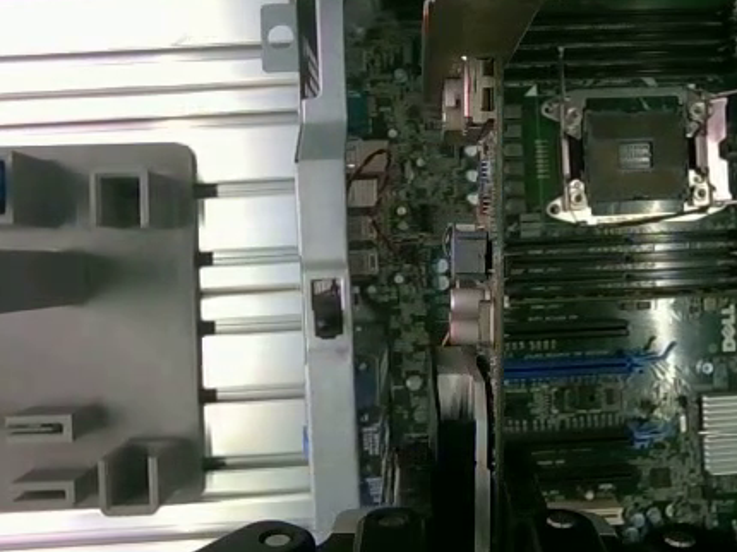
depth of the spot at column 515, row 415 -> 37.3 cm
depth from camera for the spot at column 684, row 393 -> 36.5 cm
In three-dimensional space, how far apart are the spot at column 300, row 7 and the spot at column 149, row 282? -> 21.3 cm
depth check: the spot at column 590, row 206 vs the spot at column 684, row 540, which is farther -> the spot at column 590, row 206
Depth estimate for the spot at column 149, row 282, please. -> 40.1 cm
